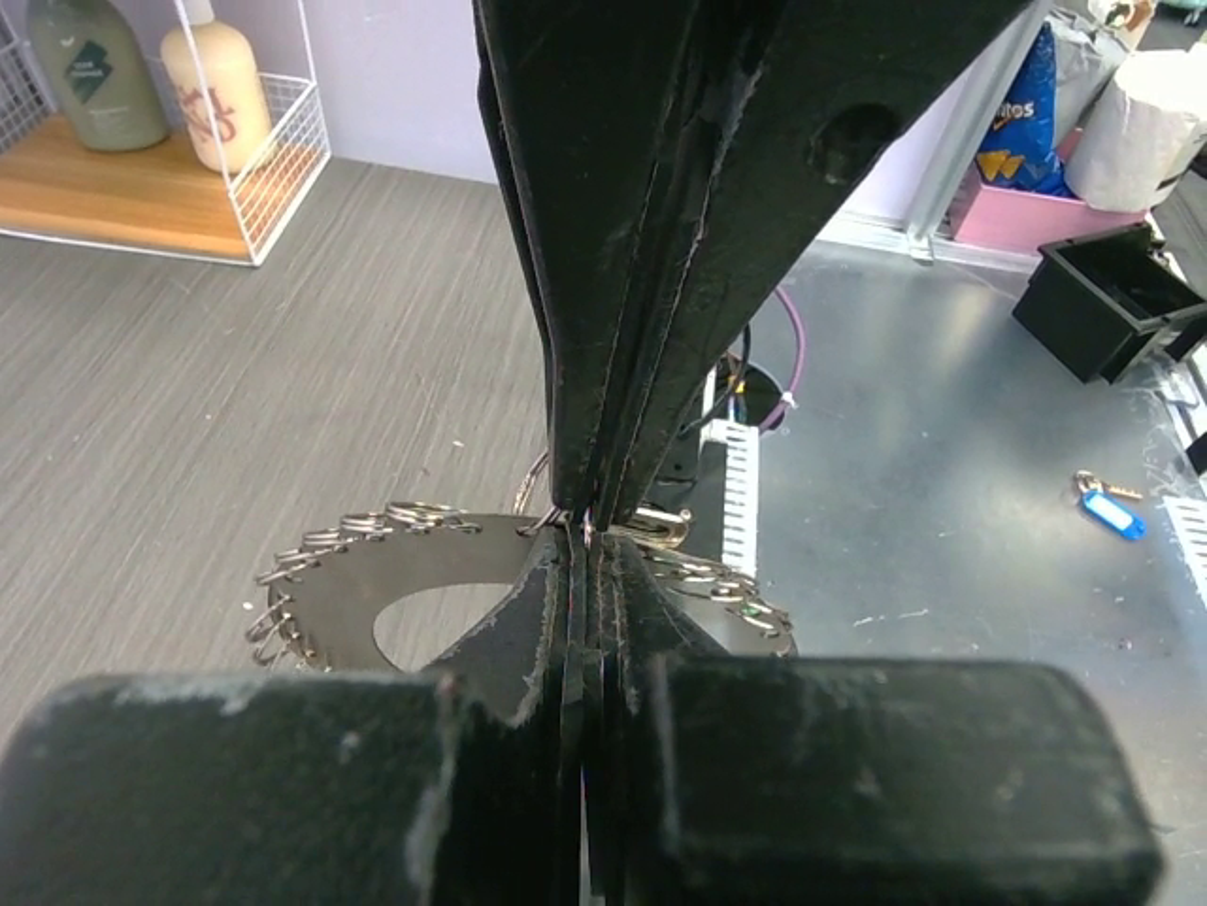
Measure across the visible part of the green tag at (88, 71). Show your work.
Actual size ~ 4.9 cm
Edge pixels: (74, 90), (105, 49)
Size in pixels = sqrt((105 - 74)**2 + (90 - 49)**2) = 51 px
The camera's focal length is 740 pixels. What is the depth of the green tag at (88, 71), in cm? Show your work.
Distance = focal length * actual size / size in pixels = 740 * 4.9 / 51 = 71.1 cm
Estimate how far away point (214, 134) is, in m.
0.688
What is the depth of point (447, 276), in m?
0.691
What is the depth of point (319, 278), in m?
0.674
